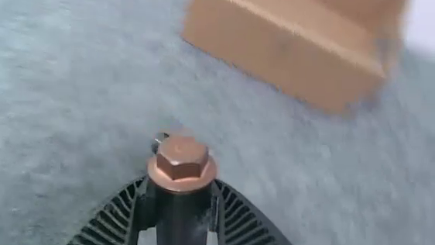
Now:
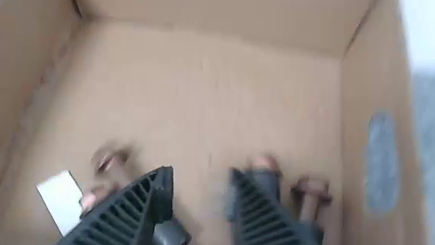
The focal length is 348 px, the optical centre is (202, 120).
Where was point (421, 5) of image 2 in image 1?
[423, 0]
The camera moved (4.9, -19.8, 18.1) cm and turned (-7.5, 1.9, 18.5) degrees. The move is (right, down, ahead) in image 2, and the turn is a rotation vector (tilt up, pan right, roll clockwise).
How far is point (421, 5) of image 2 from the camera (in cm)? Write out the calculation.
In image 1: (423, 0)
Lens distortion: small
With the camera's turn undone = (423, 0) rotated by (7.5, -1.9, -18.5) degrees = (363, -117)
Shift in y = -117 − 5 = -122 px
Pixels from centre = -117 − 120 = -237 px
Depth = (focal length × move down − pixels from centre × move ahead) / shift = (348 × (-19.8) − (-237) × 18.1) / (-122) = (-6890.4 − (-4289.7)) / (-122) = -2600.7 / (-122) = 21.3 cm
